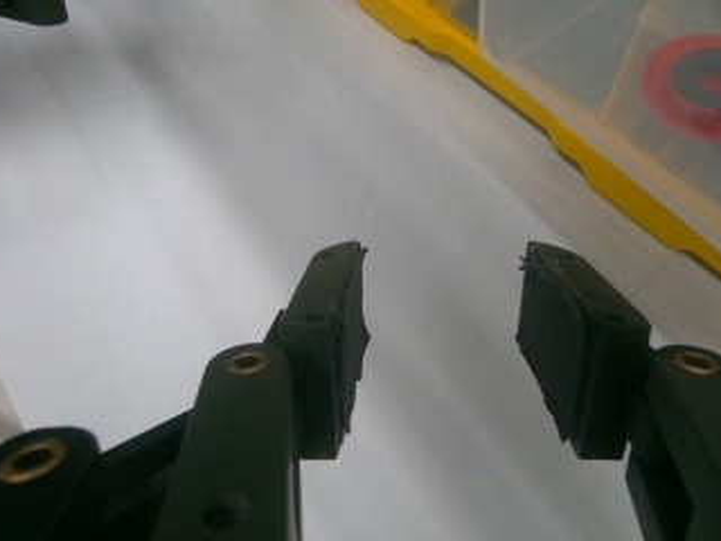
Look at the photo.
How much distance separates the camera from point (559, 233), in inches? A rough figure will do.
9in, roughly.
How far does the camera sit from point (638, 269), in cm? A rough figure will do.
21cm, roughly.
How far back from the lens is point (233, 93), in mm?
That's 295mm.
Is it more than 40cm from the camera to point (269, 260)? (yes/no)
No.
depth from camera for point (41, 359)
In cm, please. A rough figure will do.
23cm, roughly.
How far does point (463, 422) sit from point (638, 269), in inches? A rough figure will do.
Close to 4in.
